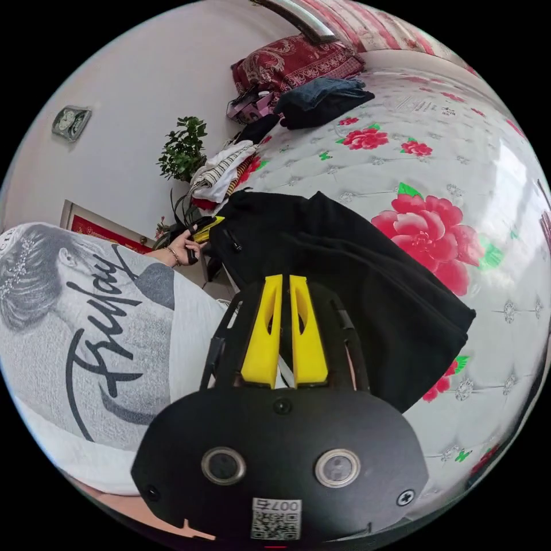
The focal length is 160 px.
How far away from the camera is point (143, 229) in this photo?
1.247 meters

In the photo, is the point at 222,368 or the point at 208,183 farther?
the point at 208,183

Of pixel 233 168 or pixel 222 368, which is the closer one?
pixel 222 368

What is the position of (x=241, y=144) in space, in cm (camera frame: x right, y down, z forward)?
(-17.6, -72.9, 68.1)

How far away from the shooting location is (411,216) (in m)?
0.227

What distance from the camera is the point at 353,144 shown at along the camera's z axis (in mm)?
365

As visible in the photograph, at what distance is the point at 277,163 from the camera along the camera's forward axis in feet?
1.875

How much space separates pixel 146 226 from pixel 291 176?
153.5 centimetres

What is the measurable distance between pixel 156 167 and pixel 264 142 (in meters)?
1.021

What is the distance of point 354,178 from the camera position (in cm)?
32.8

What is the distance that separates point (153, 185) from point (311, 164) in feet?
4.753

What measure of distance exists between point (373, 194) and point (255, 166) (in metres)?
0.635

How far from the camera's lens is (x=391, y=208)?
25.5 cm

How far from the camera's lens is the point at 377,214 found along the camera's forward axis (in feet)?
0.890

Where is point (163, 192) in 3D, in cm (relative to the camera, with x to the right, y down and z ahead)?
(-101.6, -81.0, 115.6)

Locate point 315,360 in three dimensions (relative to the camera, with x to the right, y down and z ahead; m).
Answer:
(0.018, 0.034, 0.064)

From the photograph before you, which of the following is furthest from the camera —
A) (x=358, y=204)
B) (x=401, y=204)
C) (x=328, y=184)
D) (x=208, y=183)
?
(x=208, y=183)

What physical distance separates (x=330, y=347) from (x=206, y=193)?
0.830m

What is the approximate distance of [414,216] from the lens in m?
0.223

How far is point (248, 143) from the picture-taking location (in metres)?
0.670

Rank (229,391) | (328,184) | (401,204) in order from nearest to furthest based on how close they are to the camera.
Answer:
1. (229,391)
2. (401,204)
3. (328,184)

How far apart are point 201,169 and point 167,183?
86.4 centimetres

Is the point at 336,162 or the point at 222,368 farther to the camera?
the point at 336,162
